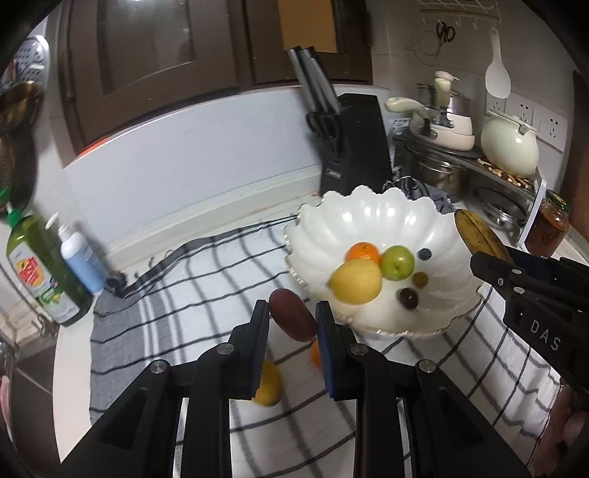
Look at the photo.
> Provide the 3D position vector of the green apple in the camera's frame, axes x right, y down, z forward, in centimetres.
13.9, 1.5, 27.4
